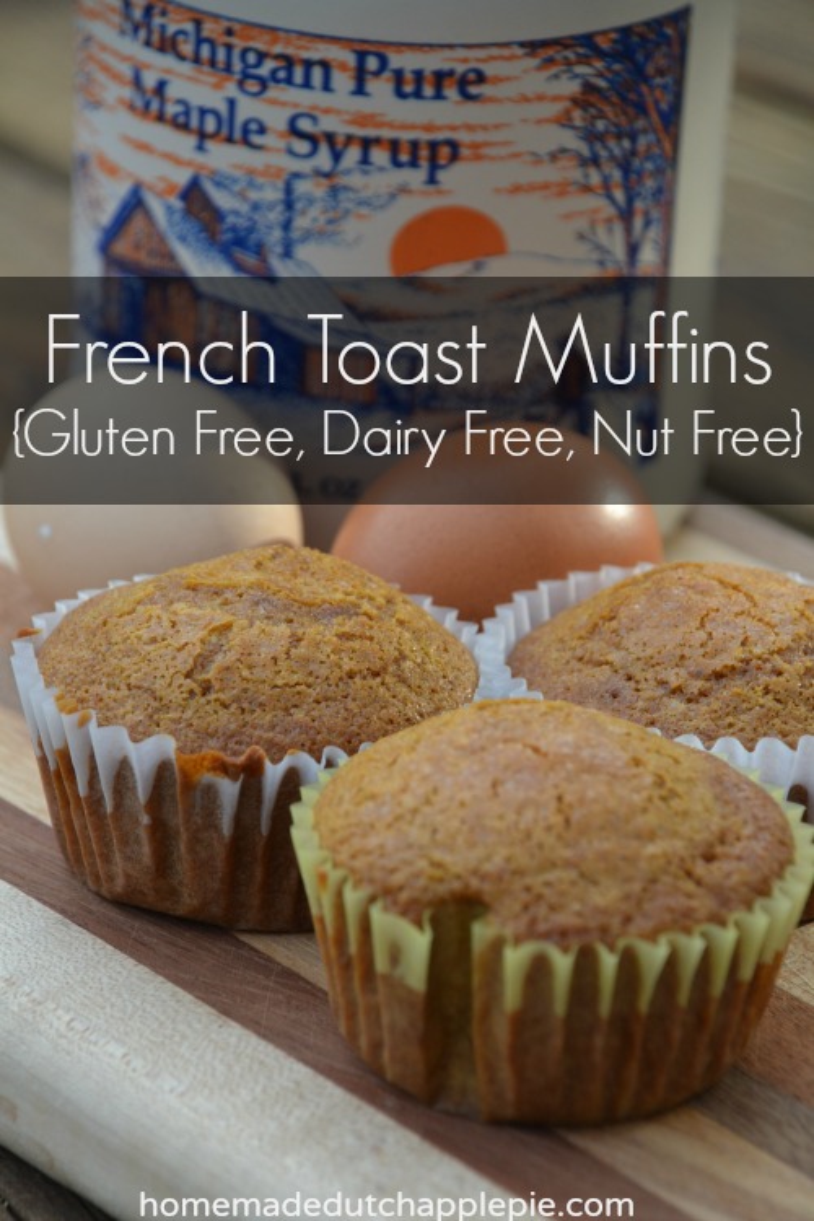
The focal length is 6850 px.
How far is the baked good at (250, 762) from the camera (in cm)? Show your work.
Endpoints: (11, 672), (478, 672)
Real size ≈ 6.8 cm
Size in the image = 478 - 11 = 467 px
Depth = focal length * real size / size in the image = 6850 * 6.8 / 467 = 99.7 cm
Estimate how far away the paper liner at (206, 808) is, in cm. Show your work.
Endpoints: (36, 618), (306, 928)
Real size ≈ 6.0 cm
Size in the image = sqrt((306 - 36)^2 + (928 - 618)^2) = 411 px
Depth = focal length * real size / size in the image = 6850 * 6.0 / 411 = 100.0 cm
